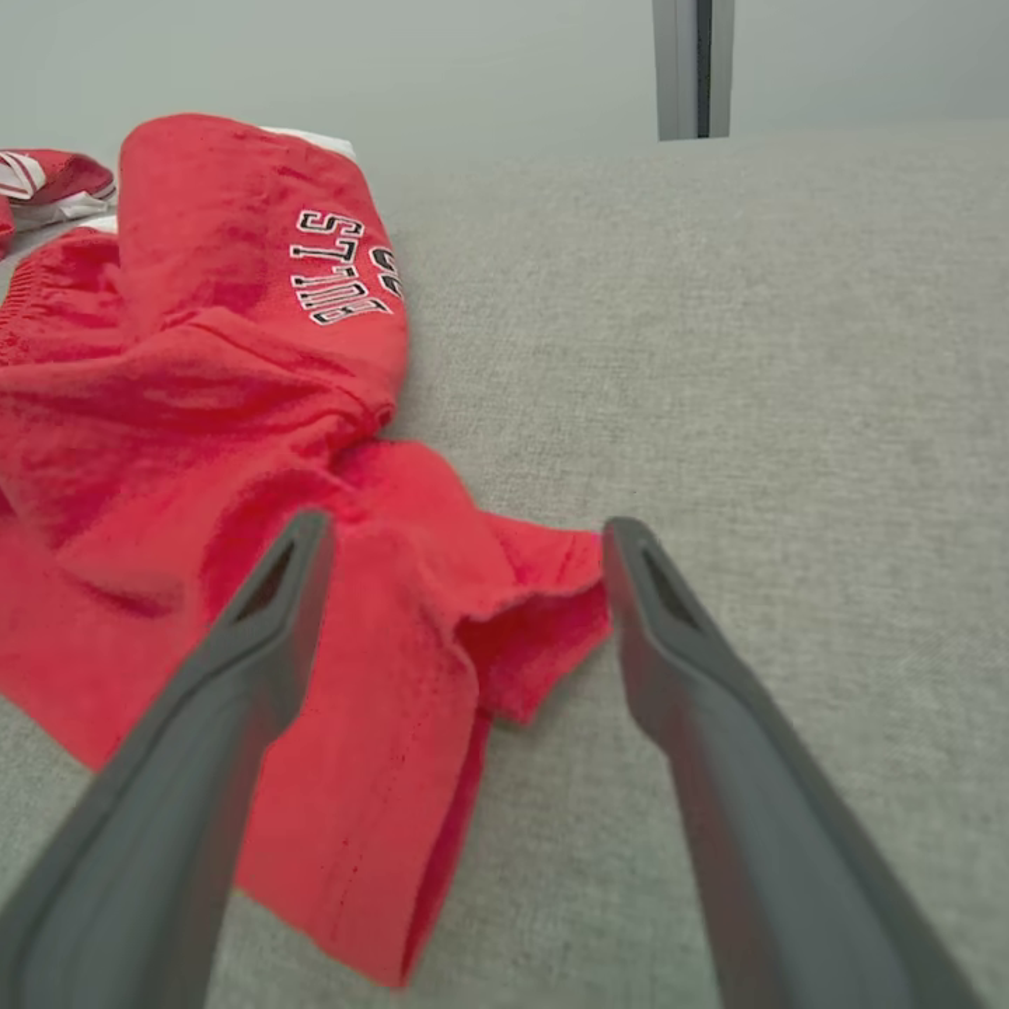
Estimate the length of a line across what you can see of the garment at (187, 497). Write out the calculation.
True span ≈ 20.3 cm
Edge pixels: (39, 723), (375, 213)
Span in the image = √((375 - 39)² + (723 - 213)²) = 611 px
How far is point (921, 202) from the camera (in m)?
0.251
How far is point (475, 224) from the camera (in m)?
0.311
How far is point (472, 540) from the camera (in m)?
0.159
